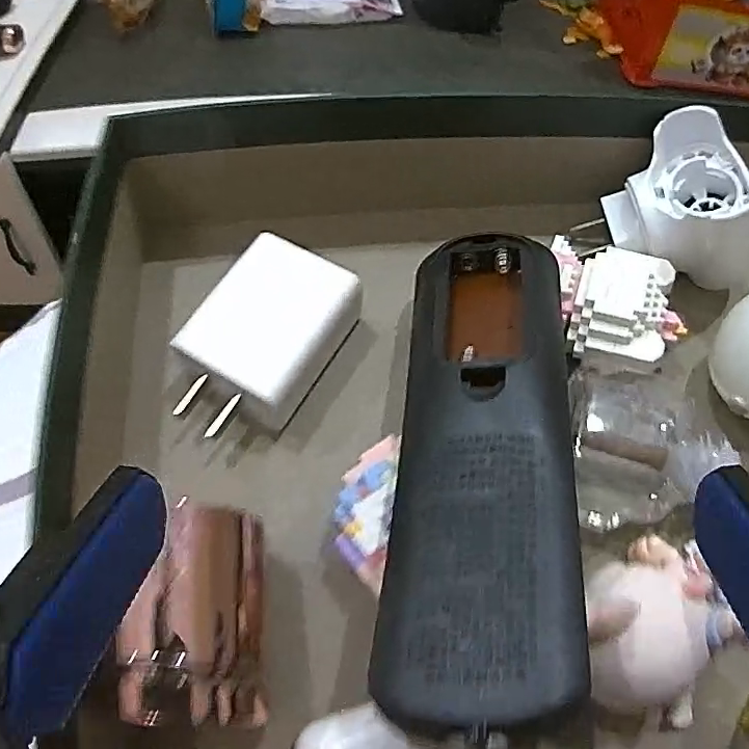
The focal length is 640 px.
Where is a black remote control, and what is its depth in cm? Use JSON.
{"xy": [482, 642], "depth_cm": 11.6}
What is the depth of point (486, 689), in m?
0.108
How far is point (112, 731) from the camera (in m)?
0.118
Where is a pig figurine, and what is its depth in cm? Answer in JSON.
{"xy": [656, 623], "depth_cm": 12.4}
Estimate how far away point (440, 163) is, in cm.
22.0
